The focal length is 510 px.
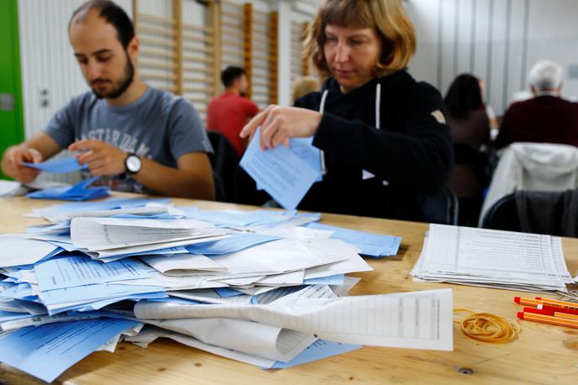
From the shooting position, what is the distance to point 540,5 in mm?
7199

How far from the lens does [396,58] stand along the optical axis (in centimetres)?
153

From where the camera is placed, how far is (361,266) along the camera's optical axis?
0.75 m

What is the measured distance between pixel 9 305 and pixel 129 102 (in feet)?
5.04

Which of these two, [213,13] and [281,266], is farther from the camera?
[213,13]

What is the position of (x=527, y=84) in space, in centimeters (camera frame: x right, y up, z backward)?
(337, 153, -720)

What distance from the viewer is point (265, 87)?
704 cm

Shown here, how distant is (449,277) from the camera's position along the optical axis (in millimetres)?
788

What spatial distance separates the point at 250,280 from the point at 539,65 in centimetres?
356

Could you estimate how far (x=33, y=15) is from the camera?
380 cm

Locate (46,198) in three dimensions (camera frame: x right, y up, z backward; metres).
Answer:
(-0.75, -0.02, -1.57)

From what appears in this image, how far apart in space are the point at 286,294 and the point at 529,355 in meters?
0.29

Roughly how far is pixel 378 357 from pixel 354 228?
2.04 feet

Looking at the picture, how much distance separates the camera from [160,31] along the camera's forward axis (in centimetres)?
502

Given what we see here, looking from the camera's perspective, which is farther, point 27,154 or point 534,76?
point 534,76

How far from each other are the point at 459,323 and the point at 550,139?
3.26 meters

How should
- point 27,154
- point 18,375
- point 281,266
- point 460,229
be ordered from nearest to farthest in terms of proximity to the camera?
1. point 18,375
2. point 281,266
3. point 460,229
4. point 27,154

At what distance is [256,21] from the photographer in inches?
259

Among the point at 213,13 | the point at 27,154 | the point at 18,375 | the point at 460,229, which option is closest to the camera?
the point at 18,375

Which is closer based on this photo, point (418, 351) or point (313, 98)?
point (418, 351)

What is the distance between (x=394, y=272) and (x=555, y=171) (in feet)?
9.10

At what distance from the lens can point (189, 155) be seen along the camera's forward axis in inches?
73.9

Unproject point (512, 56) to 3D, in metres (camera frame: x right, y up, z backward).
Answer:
(3.20, 1.95, -7.31)
